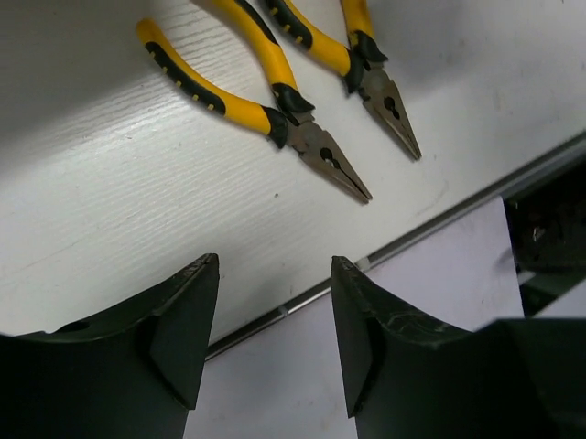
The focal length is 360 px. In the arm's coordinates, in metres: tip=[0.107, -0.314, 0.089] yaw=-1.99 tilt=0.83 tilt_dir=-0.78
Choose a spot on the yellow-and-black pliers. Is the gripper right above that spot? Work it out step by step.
Yellow-and-black pliers: at (291, 127)
Where the gripper would land: (233, 236)
Offset right in the picture ≈ 0.033 m
Offset up in the picture ≈ 0.064 m
Picture right, in the arm's axes = (cos(yaw), sin(yaw)) = (cos(-1.99), sin(-1.99)) = (-0.407, -0.913)
Picture up, in the arm's axes = (-sin(yaw), cos(yaw)) = (0.913, -0.407)
Move = offset right × picture right + offset up × picture up = 0.033 × (-0.407, -0.913) + 0.064 × (0.913, -0.407) = (0.045, -0.056) m
Target = tip + move = (0.107, -0.314) + (0.045, -0.056) = (0.152, -0.370) m
Length of the move = √(0.045² + (-0.056)²) = 0.072 m
Lined up (within 0.02 m)? 0.072 ≥ 0.02, so no
